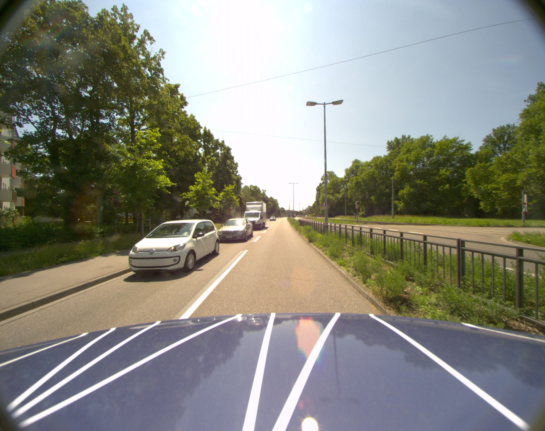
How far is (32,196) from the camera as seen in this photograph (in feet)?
130

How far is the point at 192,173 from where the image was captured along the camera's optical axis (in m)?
23.8

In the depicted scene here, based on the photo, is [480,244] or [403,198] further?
[403,198]

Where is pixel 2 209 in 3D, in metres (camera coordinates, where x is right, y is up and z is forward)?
(-28.61, 0.90, 20.20)

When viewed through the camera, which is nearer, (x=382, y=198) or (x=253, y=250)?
(x=253, y=250)

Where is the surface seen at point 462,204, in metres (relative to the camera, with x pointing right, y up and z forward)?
(51.30, 3.55, 51.95)

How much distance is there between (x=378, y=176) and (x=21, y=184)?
88.1m

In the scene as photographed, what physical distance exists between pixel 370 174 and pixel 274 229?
51549 mm

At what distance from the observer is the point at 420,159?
5321 cm

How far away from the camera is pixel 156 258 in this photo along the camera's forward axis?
493 cm

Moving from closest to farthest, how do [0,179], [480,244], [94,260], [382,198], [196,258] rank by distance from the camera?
[196,258] → [94,260] → [480,244] → [0,179] → [382,198]

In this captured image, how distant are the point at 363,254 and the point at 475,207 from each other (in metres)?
60.9

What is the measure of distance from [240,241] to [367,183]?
64.9 m

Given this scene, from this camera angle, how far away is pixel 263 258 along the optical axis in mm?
7493

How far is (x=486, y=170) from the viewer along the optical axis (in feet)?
117

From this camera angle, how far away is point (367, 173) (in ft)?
206

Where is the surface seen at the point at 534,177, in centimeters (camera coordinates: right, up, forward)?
(4305, 654, 3155)

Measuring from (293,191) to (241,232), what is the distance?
1286 inches

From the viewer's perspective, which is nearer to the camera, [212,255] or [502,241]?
[212,255]

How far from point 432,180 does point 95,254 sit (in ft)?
211

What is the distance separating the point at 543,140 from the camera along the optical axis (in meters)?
27.3

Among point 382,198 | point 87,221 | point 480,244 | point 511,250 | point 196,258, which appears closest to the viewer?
point 196,258

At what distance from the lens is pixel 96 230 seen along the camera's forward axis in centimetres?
1217
